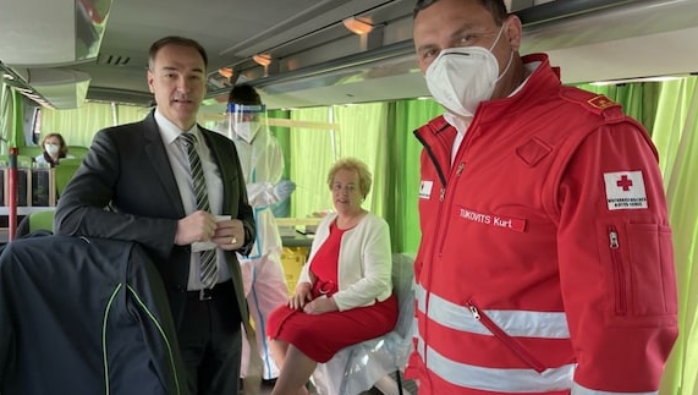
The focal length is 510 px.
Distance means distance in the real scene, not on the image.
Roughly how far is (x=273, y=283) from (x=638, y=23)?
2.66 meters

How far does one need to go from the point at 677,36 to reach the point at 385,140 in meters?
2.71

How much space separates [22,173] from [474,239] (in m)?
3.88

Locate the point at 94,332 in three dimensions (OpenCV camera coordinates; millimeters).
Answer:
(-676, 357, 1357)

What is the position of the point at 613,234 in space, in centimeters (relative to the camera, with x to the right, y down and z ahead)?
(46, 6, 89)

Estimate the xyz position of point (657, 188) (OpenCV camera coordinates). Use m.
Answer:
(0.55, -0.02, 0.92)

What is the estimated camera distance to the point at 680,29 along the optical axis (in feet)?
3.94

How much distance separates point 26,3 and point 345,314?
1.94m

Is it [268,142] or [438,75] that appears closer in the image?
[438,75]

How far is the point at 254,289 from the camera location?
134 inches

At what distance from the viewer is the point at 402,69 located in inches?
79.4

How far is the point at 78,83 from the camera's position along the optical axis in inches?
160

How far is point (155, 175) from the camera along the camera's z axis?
1.64 m

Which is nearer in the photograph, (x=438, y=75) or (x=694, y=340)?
(x=438, y=75)

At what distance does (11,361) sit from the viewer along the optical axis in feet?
4.19

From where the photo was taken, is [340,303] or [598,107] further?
[340,303]

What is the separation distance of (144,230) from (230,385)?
68cm

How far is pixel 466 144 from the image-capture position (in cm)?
119

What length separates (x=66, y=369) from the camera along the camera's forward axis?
4.41ft

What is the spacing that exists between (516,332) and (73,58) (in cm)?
240

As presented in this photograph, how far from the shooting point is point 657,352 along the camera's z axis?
2.91 feet

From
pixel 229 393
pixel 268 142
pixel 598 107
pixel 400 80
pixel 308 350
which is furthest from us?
pixel 268 142

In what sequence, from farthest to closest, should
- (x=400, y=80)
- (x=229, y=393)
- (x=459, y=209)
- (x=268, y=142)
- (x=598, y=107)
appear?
(x=268, y=142)
(x=400, y=80)
(x=229, y=393)
(x=459, y=209)
(x=598, y=107)
